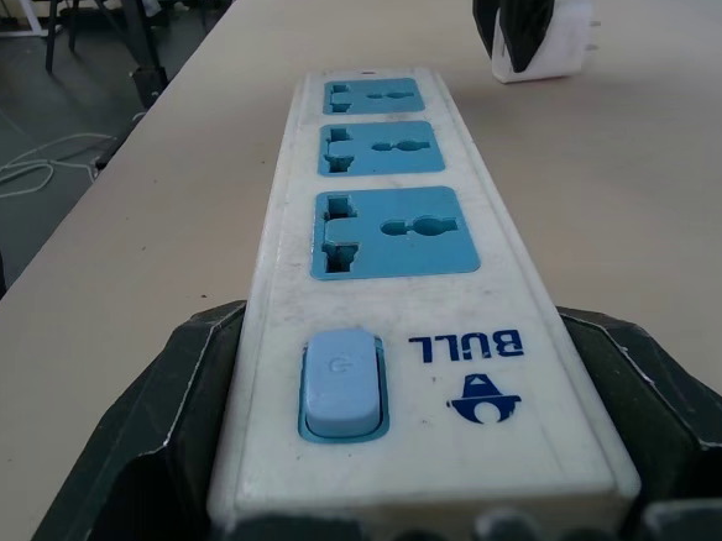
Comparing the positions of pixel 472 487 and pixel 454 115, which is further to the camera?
pixel 454 115

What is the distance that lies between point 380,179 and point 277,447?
0.075 m

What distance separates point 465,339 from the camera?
7.8cm

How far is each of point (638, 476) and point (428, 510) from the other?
28 millimetres

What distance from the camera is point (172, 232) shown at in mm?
168

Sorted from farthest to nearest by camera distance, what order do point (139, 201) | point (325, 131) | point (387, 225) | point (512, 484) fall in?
1. point (139, 201)
2. point (325, 131)
3. point (387, 225)
4. point (512, 484)

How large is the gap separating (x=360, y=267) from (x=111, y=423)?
4.9cm

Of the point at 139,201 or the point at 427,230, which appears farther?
the point at 139,201

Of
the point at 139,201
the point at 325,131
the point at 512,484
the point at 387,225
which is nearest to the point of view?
the point at 512,484

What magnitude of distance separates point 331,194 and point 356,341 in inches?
2.00

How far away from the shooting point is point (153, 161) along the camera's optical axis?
210 millimetres

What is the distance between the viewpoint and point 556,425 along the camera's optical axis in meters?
0.067

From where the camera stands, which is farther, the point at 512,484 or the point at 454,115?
the point at 454,115

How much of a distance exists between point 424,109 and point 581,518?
12.4 cm

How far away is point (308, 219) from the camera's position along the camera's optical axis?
10.8 cm

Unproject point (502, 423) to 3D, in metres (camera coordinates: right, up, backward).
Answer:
(0.020, -0.021, -0.068)

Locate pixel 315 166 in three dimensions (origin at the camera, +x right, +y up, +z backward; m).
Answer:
(-0.012, 0.027, -0.128)

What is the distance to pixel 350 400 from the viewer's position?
0.220 ft

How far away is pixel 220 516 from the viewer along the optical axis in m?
0.059

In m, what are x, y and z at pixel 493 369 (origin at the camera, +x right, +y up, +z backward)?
(0.020, -0.015, -0.074)

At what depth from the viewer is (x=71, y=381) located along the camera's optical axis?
0.118 m

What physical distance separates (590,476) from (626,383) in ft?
0.046

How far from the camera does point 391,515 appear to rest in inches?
2.46
